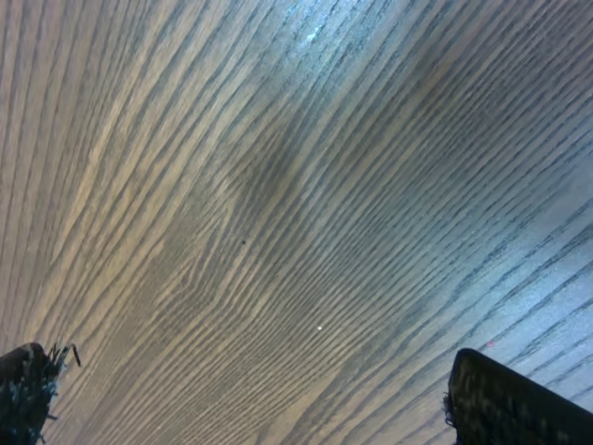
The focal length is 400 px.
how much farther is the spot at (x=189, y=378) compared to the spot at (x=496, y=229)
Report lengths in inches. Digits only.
3.3

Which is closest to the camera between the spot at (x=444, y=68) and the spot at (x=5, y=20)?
spot at (x=444, y=68)

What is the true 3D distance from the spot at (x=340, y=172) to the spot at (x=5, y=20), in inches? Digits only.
6.7

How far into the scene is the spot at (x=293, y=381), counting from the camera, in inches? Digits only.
8.6

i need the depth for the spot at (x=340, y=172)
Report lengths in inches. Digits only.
6.4

